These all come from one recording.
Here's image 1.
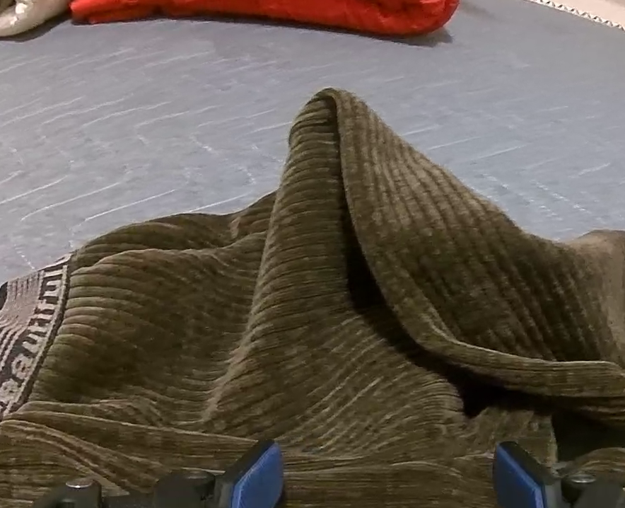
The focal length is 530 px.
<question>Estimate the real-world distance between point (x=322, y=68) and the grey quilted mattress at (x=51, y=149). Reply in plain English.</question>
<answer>It's about 339 millimeters.</answer>
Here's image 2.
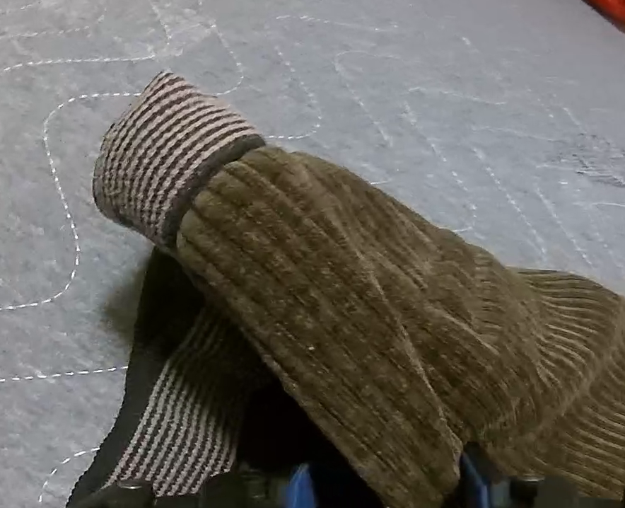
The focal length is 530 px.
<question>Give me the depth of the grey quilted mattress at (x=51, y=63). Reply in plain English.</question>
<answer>It's 275 millimeters away.</answer>
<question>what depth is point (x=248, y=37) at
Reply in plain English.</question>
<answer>About 335 millimeters from the camera.</answer>
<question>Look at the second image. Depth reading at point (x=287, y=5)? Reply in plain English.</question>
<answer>371 millimeters from the camera.</answer>
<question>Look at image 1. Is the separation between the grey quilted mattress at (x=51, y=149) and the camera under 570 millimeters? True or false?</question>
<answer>True.</answer>
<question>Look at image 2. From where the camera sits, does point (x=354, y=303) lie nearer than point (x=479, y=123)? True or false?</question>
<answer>True.</answer>
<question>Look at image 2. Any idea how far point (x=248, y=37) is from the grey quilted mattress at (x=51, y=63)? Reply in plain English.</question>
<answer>My estimate is 131 millimeters.</answer>
